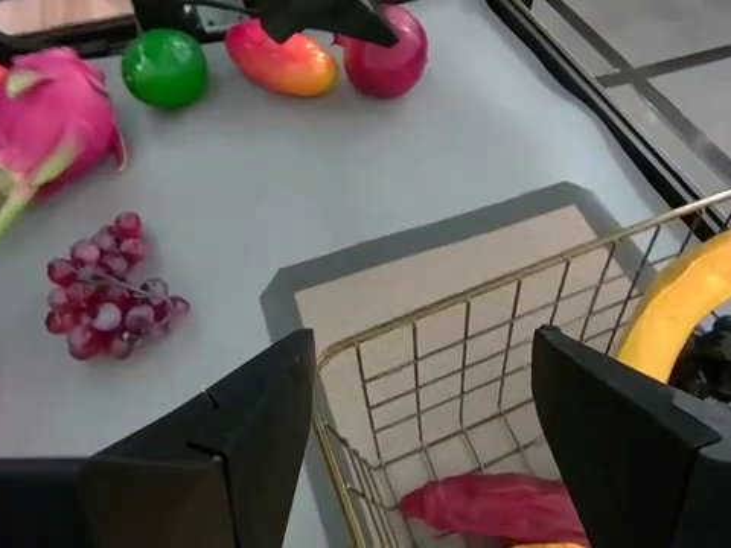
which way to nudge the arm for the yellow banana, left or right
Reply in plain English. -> Right, that's it.
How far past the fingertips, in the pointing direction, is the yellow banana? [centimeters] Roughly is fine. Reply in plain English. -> About 14 centimetres, forward only.
